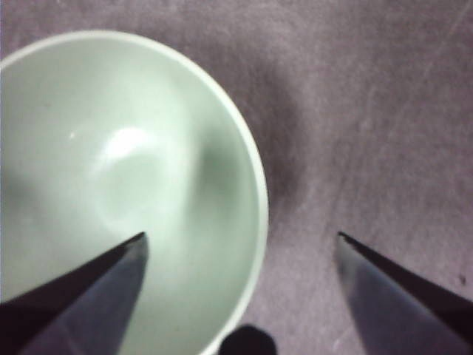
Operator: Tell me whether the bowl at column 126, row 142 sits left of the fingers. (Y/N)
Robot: Y
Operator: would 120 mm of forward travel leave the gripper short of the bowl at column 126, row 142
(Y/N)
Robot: N
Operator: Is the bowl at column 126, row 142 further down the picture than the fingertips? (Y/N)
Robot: N
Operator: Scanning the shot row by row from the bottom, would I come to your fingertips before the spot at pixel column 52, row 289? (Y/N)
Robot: N
